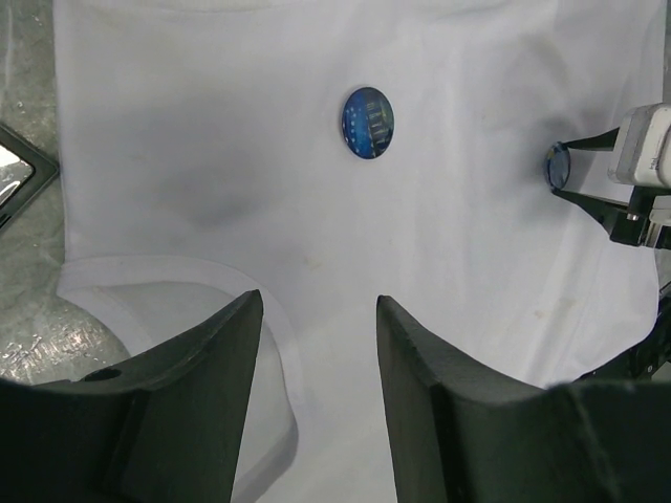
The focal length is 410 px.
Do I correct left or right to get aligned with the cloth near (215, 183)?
left

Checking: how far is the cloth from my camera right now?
about 22 cm

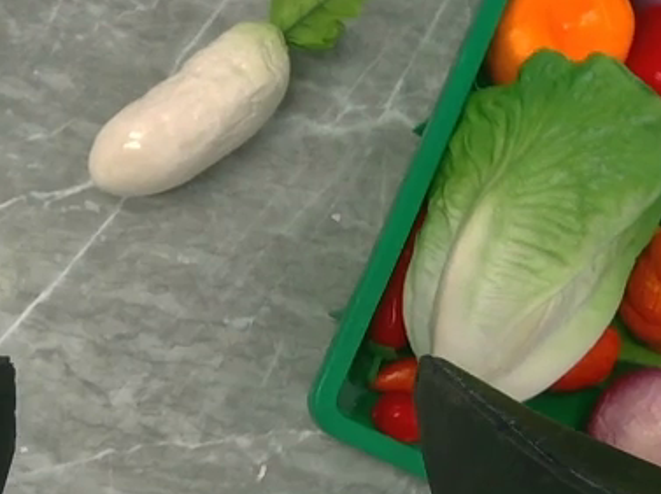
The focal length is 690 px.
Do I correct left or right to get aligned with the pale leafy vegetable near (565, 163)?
right

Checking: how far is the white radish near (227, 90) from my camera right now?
about 35 cm

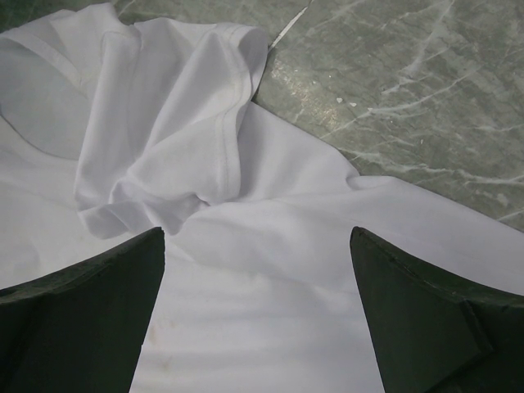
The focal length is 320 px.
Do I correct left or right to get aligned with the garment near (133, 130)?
left

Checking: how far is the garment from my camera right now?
about 26 cm

